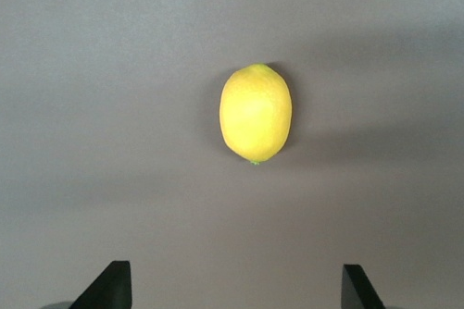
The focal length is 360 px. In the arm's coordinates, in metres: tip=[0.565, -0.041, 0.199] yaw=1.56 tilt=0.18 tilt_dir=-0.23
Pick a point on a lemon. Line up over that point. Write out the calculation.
Lemon: at (255, 105)
Where the gripper would land: (254, 167)
Gap right in the picture: about 0.002 m
Gap up in the picture: about 0.060 m
Picture right, in the arm's axes = (cos(yaw), sin(yaw)) = (cos(1.56), sin(1.56)) = (0.011, 1.000)
Picture up, in the arm's axes = (-sin(yaw), cos(yaw)) = (-1.000, 0.011)
Move = gap right * picture right + gap up * picture up = 0.002 * (0.011, 1.000) + 0.060 * (-1.000, 0.011) = (-0.060, 0.003) m
Goal = tip + move = (0.565, -0.041) + (-0.060, 0.003) = (0.505, -0.038) m
Length of the move = sqrt((-0.060)^2 + 0.003^2) = 0.060 m
Already lined up (within 0.02 m)? 0.060 >= 0.02, so no
